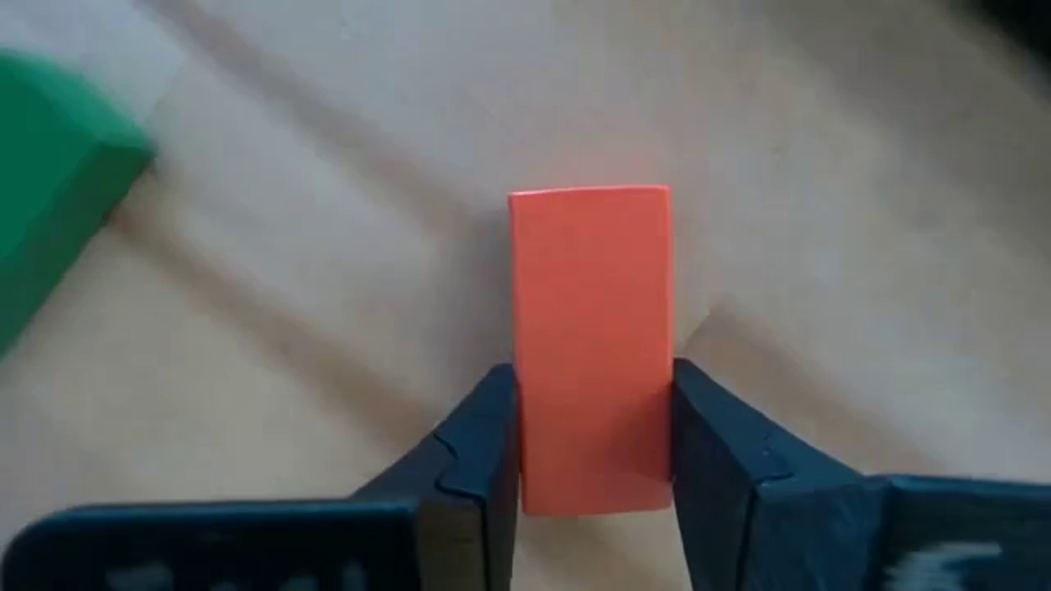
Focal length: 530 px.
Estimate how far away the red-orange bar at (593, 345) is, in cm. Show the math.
True size ≈ 5.8 cm
Edge pixels: (589, 187), (599, 512)
Size in the image = sqrt((599 - 589)^2 + (512 - 187)^2) = 325 px
Distance = focal length * true size / size in the image = 530 * 5.8 / 325 = 9.5 cm
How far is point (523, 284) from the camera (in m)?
0.091
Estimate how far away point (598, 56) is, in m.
0.098
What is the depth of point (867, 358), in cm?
10.6
